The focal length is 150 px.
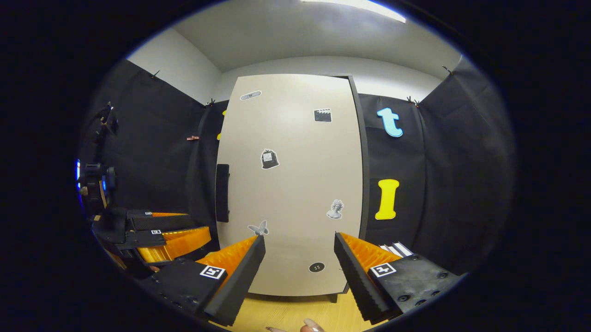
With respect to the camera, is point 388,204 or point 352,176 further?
point 388,204

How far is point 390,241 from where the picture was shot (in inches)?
27.02

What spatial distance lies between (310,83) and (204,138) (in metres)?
0.995

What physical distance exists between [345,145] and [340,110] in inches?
4.15

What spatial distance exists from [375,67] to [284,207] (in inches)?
62.33

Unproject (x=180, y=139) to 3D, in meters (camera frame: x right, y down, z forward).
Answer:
(-0.875, -0.255, 0.845)

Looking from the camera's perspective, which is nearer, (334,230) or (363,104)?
(334,230)

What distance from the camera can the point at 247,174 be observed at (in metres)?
0.308

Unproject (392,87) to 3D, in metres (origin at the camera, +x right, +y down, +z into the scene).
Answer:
(0.809, -0.790, 0.869)

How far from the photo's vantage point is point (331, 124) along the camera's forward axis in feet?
1.049

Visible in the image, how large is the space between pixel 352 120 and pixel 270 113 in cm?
19.9

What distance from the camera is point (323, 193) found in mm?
296

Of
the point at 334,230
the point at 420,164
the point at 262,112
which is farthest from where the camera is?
the point at 420,164

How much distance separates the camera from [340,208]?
28.9 centimetres

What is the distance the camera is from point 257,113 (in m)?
0.331

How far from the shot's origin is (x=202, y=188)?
35.84 inches

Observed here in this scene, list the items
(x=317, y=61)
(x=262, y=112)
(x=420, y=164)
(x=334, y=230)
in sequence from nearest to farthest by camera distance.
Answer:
(x=334, y=230), (x=262, y=112), (x=420, y=164), (x=317, y=61)

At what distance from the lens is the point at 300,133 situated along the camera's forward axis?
31.8 centimetres

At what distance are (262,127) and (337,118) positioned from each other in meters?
0.176

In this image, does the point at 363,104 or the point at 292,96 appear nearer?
the point at 292,96

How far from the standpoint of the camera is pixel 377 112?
0.838 m

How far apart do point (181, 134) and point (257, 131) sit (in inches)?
38.07

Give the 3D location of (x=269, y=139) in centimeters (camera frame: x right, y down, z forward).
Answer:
(-6.0, -7.6, 31.8)
